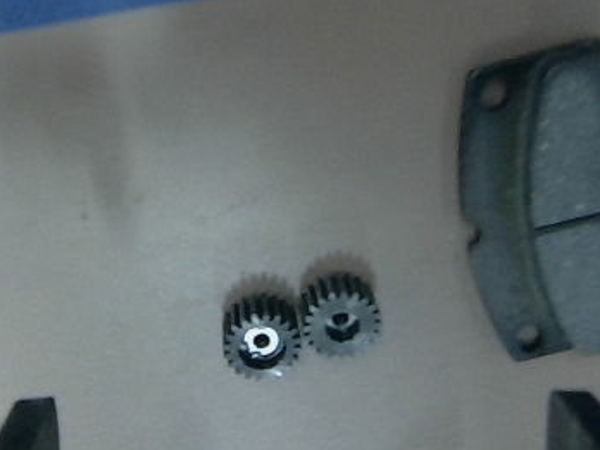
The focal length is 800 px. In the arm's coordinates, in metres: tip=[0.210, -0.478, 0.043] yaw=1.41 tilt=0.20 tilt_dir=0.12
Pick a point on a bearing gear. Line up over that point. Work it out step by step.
Bearing gear: at (340, 318)
Spot straight below the gripper: (268, 263)
Gap right in the picture ≈ 0.020 m
Gap up in the picture ≈ -0.016 m
Picture right, in the arm's axes = (cos(yaw), sin(yaw)) = (cos(1.41), sin(1.41)) = (0.160, 0.987)
Picture up, in the arm's axes = (-sin(yaw), cos(yaw)) = (-0.987, 0.160)
Move = gap right * picture right + gap up * picture up = 0.020 * (0.160, 0.987) + (-0.016) * (-0.987, 0.160) = (0.019, 0.017) m
Goal = tip + move = (0.210, -0.478) + (0.019, 0.017) = (0.229, -0.461) m
Length of the move = sqrt(0.019^2 + 0.017^2) = 0.025 m
Lined up to begin with (within 0.02 m)? 0.025 >= 0.02, so no
